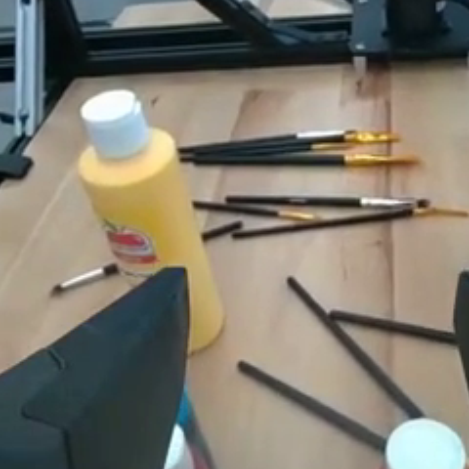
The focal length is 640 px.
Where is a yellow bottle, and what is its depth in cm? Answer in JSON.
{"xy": [127, 163], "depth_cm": 30.1}
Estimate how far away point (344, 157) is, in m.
0.505
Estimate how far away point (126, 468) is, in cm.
7.5
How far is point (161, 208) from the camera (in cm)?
31.2
